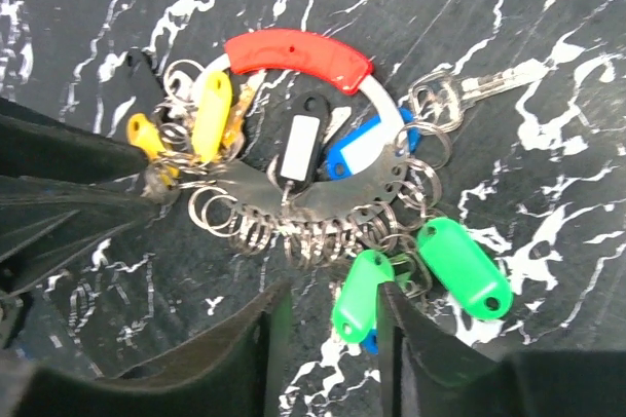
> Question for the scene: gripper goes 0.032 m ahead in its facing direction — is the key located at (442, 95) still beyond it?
Yes.
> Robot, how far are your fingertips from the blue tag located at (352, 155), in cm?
7.8 cm.
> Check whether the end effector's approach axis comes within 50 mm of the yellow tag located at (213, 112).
No.
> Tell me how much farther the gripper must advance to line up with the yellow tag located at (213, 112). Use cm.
11.0 cm.
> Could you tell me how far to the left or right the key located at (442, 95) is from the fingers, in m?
Right 0.045 m.
